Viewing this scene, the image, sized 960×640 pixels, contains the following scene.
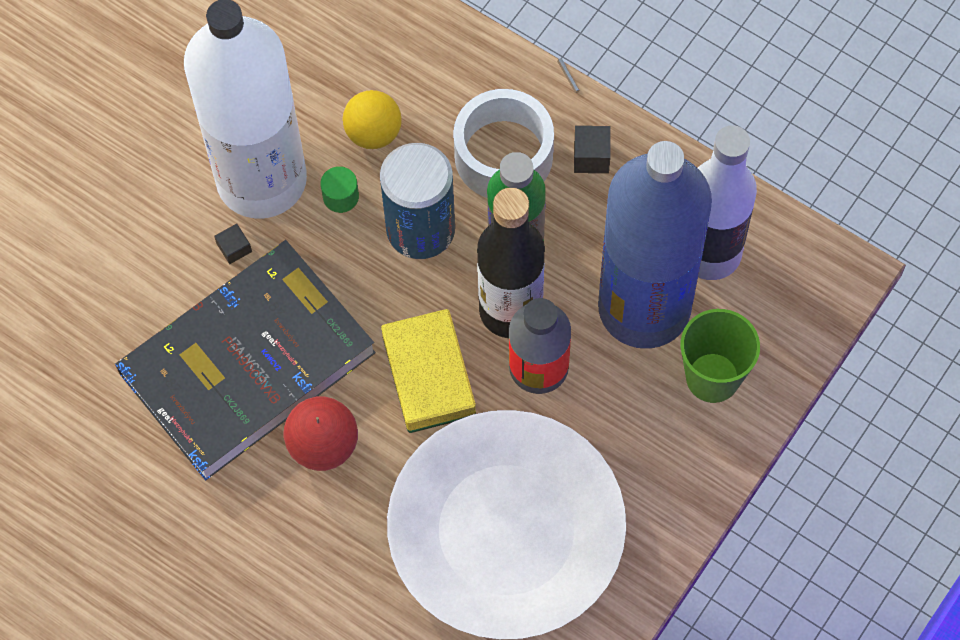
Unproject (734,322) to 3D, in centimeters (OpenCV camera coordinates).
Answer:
(23.0, 0.2, 206.3)

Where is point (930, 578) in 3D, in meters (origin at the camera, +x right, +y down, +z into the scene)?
(0.593, 0.340, 3.000)

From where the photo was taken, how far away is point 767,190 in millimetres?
2188

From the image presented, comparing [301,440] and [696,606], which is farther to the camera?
[696,606]

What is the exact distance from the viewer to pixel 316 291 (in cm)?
212.5

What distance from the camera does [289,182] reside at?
7.032 feet

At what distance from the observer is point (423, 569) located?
2.034 m

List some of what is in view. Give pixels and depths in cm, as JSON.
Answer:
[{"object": "plate", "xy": [506, 524], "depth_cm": 206.0}, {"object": "cube", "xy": [592, 149], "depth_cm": 217.0}]

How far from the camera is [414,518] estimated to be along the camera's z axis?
2053mm

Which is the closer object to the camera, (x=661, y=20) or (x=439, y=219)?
(x=439, y=219)

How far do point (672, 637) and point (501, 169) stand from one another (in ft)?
3.673

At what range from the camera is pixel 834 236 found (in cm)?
216.9

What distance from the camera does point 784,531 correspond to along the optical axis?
9.932ft

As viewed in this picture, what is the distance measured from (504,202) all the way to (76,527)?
501 millimetres

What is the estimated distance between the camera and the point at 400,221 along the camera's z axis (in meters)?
2.091

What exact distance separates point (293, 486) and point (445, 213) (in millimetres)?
286

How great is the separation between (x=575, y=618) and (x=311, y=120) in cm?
55.8
